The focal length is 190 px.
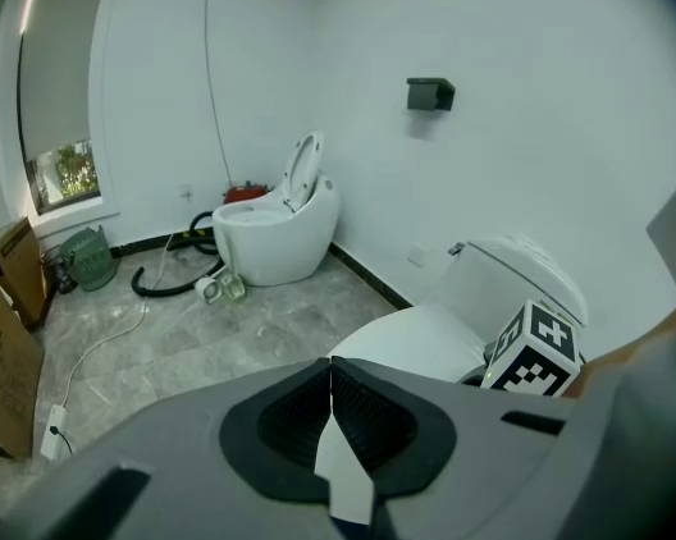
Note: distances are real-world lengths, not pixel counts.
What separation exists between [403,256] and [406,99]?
2.546 feet

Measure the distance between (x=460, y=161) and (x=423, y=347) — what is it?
715mm

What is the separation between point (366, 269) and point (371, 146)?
0.723 meters

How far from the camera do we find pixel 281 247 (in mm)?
897

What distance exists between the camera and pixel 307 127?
4.120 ft

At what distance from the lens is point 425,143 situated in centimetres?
71.7

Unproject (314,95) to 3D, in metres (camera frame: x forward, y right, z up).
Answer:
(1.091, -0.152, 1.265)

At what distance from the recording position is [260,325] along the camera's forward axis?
851mm

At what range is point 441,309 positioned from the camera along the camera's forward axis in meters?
0.459

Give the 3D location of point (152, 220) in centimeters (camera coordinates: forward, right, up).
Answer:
(103.2, -134.3, 35.3)

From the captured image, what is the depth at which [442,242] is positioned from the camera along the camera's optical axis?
0.812 m

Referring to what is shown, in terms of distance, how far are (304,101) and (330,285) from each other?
1.394m

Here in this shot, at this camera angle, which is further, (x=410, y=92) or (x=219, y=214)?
(x=219, y=214)

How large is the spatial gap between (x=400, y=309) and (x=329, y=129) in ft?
4.019

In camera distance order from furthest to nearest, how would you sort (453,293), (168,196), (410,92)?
(168,196)
(410,92)
(453,293)

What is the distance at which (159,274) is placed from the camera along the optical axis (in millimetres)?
935

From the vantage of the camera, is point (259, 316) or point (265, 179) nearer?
point (259, 316)

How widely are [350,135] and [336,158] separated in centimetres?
18.4

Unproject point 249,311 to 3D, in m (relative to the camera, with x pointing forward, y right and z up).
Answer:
(0.899, -0.443, -0.213)

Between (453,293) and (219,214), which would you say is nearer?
(453,293)

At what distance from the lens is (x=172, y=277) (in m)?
0.950

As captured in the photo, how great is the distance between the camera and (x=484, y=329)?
44.7 cm

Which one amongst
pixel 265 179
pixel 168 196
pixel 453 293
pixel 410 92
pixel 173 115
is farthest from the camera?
pixel 265 179
